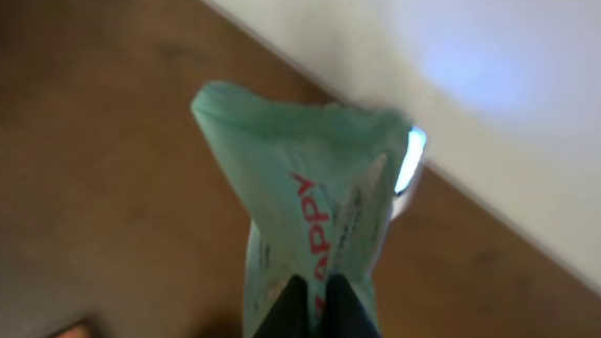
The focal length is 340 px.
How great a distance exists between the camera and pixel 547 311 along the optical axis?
0.523 m

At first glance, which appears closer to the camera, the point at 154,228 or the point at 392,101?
the point at 154,228

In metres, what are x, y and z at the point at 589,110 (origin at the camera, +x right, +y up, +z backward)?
(0.283, 0.057, -0.318)

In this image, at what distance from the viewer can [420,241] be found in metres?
0.469

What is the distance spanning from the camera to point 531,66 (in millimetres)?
310

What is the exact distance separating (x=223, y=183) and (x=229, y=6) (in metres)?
0.230

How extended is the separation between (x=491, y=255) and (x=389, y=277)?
193 mm

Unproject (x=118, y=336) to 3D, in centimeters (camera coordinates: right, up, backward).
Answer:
(-17.3, -15.9, -32.3)

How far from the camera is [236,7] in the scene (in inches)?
17.11

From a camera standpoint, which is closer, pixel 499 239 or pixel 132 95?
pixel 132 95

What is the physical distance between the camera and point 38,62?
361mm

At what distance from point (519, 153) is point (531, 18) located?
189 mm

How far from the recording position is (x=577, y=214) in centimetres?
45.5

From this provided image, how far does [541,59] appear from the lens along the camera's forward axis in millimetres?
301

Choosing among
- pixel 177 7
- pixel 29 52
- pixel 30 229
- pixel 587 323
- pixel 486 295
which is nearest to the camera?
pixel 30 229

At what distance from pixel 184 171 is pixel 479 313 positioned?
0.451m

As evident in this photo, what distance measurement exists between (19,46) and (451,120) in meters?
0.489

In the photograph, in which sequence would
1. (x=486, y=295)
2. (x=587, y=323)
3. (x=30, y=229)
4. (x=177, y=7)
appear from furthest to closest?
1. (x=587, y=323)
2. (x=486, y=295)
3. (x=177, y=7)
4. (x=30, y=229)

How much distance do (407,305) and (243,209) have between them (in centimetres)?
25.0

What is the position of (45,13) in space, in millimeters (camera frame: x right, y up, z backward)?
(-277, 170, -377)

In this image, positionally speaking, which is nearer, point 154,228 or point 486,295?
point 154,228

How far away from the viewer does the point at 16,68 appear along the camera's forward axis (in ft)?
1.158

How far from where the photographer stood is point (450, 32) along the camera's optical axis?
1.053 feet
